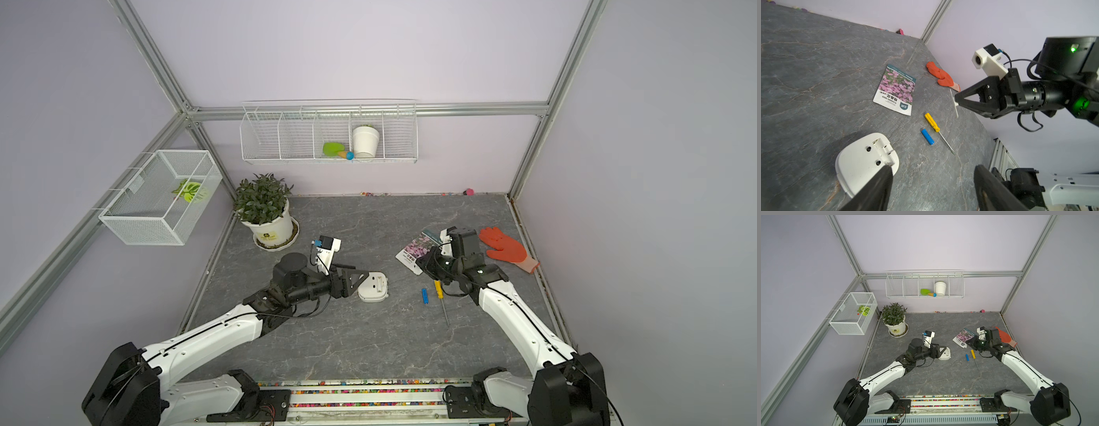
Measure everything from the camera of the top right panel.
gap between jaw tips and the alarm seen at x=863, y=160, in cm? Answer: 16.3 cm, roughly.
